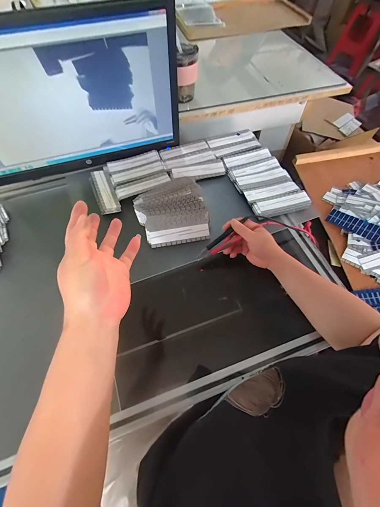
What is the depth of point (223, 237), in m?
0.47
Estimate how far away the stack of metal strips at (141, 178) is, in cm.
60.1
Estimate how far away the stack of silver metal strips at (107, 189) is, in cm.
56.2
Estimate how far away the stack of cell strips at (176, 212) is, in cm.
52.3
